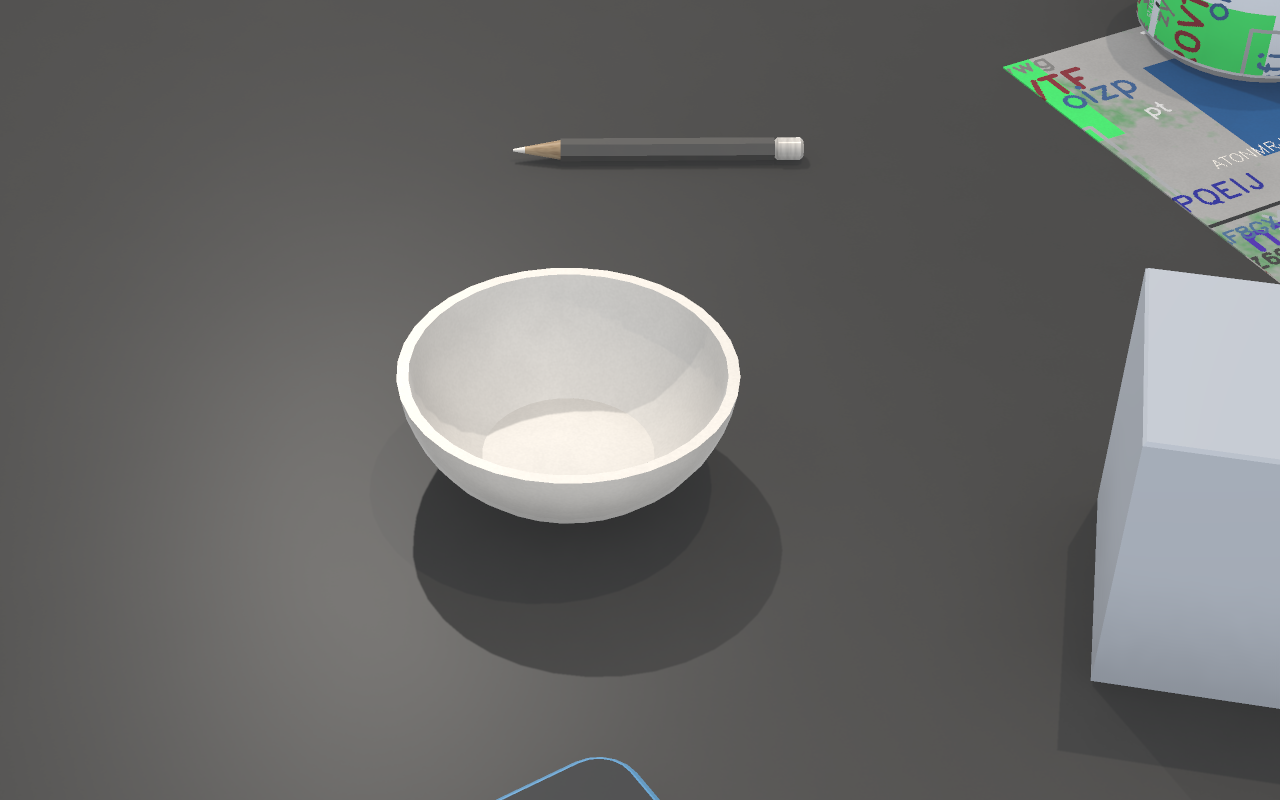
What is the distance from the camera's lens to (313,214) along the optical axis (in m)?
0.669

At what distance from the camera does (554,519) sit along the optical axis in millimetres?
546

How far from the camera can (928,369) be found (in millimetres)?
618

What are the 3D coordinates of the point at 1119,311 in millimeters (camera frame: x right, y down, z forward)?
(138, -25, 641)

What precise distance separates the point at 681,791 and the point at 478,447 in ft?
0.402

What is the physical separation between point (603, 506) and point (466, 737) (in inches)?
2.64

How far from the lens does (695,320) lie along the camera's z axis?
0.583 m

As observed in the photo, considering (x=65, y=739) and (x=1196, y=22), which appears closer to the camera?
(x=65, y=739)

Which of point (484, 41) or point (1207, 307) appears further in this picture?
point (484, 41)

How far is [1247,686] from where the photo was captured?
0.519m

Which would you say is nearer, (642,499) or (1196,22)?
(642,499)

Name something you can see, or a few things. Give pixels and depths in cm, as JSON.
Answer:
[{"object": "bowl", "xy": [568, 391], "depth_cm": 59.9}]

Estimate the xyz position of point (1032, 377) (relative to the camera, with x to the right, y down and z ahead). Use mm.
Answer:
(109, -6, 616)

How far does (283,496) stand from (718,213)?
17.4 cm

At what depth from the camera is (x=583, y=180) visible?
0.686 metres

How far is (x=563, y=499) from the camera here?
0.534 meters

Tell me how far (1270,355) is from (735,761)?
0.500 ft

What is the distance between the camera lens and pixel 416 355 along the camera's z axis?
0.570 meters
